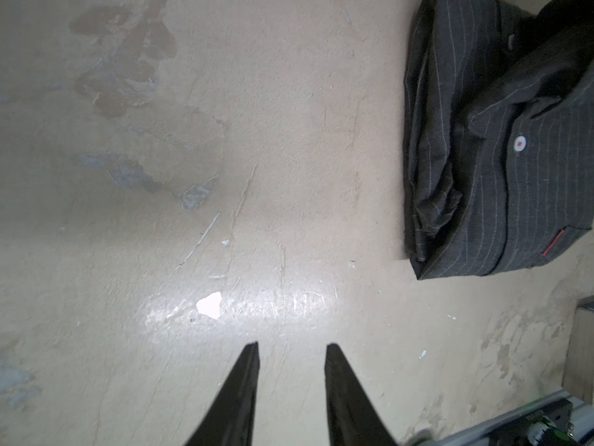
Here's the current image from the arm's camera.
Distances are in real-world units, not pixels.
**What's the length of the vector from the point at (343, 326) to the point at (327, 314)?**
2.1 cm

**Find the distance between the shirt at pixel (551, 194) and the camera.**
23.3 cm

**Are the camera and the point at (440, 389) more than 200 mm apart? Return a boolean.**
True

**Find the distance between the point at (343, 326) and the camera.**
22.0 cm

